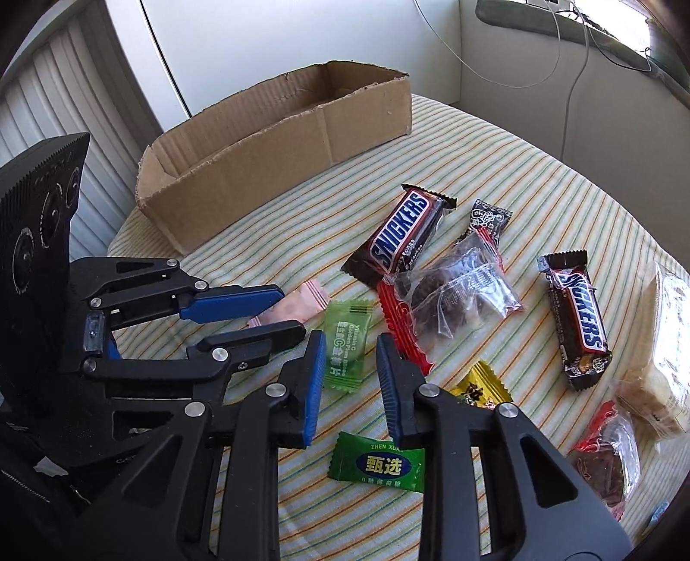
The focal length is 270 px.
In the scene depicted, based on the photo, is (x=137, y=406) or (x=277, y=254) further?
(x=277, y=254)

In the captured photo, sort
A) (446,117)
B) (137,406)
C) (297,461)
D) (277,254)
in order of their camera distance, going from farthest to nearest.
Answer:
(446,117) → (277,254) → (297,461) → (137,406)

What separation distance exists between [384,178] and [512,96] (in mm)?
519

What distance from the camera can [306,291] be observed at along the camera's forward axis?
0.15 meters

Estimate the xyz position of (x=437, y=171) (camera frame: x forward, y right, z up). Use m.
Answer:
(0.197, 0.074, 0.083)

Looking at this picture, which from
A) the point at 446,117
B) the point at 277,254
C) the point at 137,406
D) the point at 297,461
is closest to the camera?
the point at 137,406

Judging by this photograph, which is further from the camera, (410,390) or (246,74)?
(246,74)

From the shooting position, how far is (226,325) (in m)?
0.15

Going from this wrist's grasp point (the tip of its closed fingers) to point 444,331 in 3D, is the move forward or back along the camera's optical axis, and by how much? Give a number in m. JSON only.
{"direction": "back", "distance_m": 0.022}

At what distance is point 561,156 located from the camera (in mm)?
399

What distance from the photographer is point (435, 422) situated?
63mm

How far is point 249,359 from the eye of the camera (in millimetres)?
108

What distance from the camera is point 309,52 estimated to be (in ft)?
0.97

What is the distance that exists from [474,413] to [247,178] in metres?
0.19

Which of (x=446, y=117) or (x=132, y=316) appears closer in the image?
(x=132, y=316)

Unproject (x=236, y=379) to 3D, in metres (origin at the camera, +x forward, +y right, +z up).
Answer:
(0.128, -0.060, -0.058)

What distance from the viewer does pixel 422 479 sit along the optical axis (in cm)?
8.5

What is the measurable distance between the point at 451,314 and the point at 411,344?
0.02 meters

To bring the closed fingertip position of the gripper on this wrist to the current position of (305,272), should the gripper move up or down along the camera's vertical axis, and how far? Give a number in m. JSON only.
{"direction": "up", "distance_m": 0.037}

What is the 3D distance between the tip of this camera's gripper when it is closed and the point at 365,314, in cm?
1.8

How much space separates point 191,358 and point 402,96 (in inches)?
9.74

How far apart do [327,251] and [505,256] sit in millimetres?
114

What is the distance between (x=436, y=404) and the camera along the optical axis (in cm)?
6.9

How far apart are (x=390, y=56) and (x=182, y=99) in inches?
14.57

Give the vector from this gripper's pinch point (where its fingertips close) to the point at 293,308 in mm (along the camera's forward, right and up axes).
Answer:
(16, -31, 16)

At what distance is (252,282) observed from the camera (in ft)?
0.54

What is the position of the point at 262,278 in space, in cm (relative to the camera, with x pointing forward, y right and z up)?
(16.4, -5.4, -0.4)
